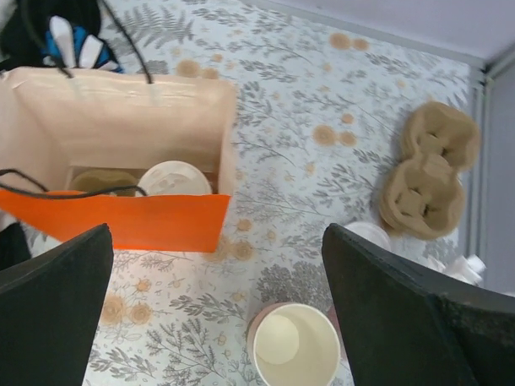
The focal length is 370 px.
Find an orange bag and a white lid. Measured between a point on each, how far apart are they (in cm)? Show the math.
Orange bag: pixel (97, 120), depth ≈ 39.5 cm
White lid: pixel (174, 178), depth ≈ 42.7 cm
Difference in the image plane ≈ 10.1 cm
Depth difference = 42.7 − 39.5 = 3.2 cm
Straight-line distance = √(difference in the image plane² + depth difference²) = √(10.1² + 3.2²) = 10.6 cm
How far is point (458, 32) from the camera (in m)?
0.666
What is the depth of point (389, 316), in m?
0.090
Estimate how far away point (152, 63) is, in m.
0.639
